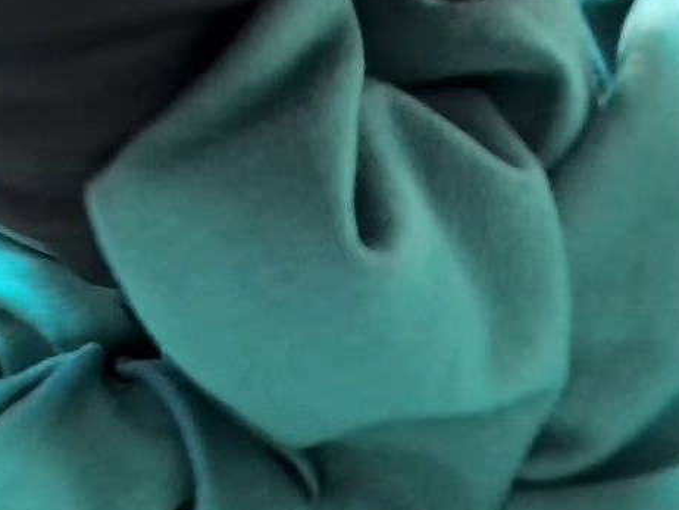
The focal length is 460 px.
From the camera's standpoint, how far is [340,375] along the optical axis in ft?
0.219

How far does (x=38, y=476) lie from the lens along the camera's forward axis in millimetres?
63

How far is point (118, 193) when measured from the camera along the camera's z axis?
0.061 meters

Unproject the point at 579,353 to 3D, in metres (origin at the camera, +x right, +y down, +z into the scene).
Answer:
(0.040, 0.017, 0.080)

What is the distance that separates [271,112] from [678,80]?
0.219 feet

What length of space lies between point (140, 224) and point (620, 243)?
75 mm

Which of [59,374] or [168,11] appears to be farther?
[59,374]

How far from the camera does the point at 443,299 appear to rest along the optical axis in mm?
68

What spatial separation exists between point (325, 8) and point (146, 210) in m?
0.036

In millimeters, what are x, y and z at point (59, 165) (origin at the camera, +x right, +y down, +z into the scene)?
(-38, -12, 62)

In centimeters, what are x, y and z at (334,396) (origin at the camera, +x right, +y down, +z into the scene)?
(-0.1, 2.1, 6.9)

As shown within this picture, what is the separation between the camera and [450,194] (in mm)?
70

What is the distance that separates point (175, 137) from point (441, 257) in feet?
0.133

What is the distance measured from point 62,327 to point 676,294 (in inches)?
4.03

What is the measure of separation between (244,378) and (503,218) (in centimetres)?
4.5

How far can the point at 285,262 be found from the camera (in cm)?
6.3

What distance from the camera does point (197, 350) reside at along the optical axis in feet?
0.225

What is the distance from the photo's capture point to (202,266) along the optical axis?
6.3cm

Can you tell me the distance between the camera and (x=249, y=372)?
6.9 cm
